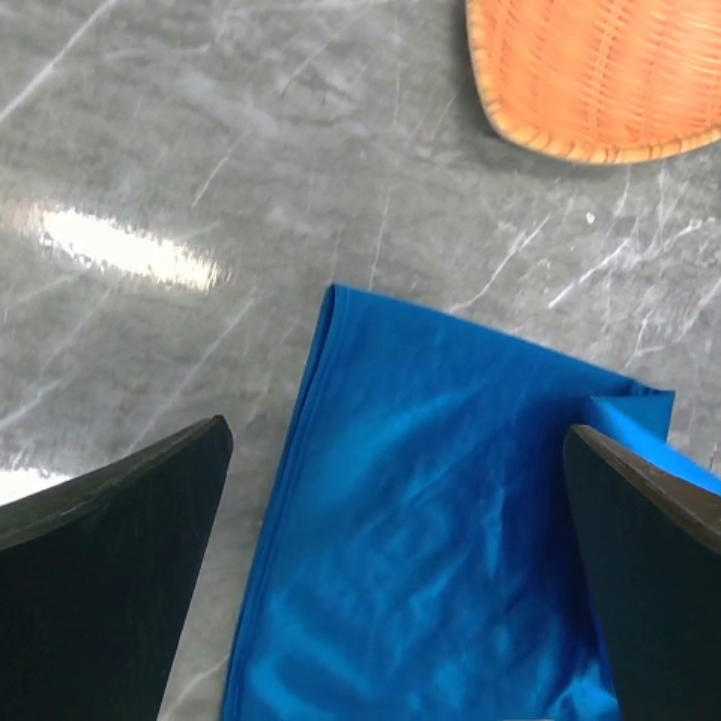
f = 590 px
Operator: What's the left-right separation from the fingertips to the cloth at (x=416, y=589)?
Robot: right: 0.005m
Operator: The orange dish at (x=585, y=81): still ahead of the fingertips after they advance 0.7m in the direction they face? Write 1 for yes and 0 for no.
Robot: 0
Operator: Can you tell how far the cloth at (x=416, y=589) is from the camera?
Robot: 0.345m
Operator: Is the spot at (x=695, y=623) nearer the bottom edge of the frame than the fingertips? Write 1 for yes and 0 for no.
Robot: 1
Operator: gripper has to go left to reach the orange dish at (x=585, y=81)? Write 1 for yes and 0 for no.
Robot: 0
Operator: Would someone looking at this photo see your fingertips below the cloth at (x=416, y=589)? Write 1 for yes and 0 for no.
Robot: 0
